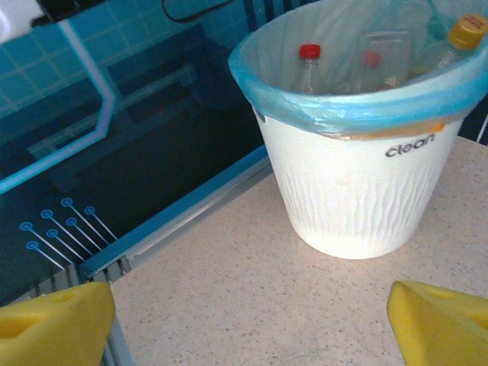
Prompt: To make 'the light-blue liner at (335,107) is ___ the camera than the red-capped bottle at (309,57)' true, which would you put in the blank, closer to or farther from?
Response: Closer to

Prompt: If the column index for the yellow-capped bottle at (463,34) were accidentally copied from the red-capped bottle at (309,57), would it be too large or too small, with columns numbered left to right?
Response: Too small

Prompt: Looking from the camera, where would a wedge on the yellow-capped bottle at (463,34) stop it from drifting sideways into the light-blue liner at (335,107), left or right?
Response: Left

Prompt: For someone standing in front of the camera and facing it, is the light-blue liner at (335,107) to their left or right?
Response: Left

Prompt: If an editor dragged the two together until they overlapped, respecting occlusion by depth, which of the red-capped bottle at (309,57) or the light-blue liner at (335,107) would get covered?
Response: The red-capped bottle

